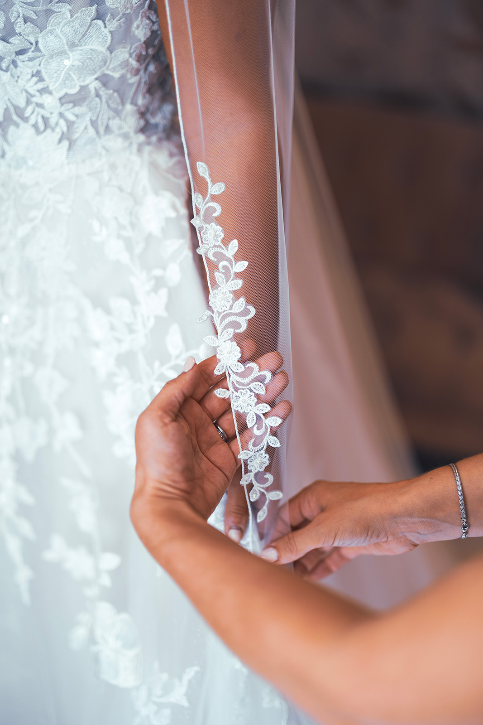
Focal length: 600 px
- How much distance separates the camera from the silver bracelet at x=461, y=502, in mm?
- ~433mm
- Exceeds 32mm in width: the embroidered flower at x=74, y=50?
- Yes
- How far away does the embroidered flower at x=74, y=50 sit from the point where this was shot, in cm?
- ~39.5cm
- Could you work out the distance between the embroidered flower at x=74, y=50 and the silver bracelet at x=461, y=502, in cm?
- ~40.7cm
